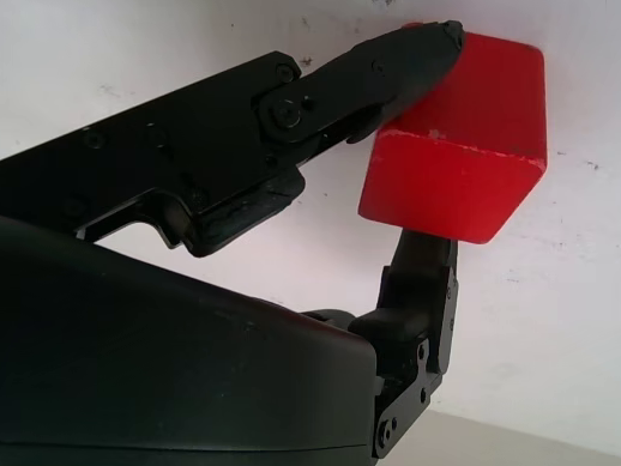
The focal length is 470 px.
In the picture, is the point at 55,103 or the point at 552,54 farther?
the point at 55,103

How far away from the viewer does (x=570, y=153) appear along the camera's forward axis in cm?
17.6

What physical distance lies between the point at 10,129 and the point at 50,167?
0.816 ft

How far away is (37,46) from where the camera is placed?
21.1 cm

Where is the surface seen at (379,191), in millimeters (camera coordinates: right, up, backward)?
(21, 13, -143)

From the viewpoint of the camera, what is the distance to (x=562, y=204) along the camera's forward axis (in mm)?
201

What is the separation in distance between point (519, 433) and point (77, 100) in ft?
1.87

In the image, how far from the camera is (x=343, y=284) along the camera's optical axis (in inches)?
13.02

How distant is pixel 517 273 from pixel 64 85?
0.25 m

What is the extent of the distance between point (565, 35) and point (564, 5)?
0.034 feet

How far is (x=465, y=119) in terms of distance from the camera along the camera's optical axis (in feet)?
0.42

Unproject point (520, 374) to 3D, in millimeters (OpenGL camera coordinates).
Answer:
(177, -119, -388)

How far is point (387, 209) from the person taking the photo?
147 mm

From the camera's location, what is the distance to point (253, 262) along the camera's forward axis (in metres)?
0.34

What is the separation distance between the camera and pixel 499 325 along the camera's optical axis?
0.32 m

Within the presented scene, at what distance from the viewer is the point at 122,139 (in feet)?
0.26

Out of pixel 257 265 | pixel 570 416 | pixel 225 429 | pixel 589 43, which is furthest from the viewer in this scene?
pixel 570 416

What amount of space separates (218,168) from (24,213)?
30 millimetres

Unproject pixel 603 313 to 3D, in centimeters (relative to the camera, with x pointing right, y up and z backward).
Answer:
(17.5, -4.8, -27.0)

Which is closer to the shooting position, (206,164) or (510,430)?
(206,164)

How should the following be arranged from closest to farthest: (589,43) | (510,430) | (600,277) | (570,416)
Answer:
1. (589,43)
2. (600,277)
3. (570,416)
4. (510,430)

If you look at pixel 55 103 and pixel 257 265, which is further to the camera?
pixel 257 265

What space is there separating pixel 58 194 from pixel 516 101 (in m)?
0.12
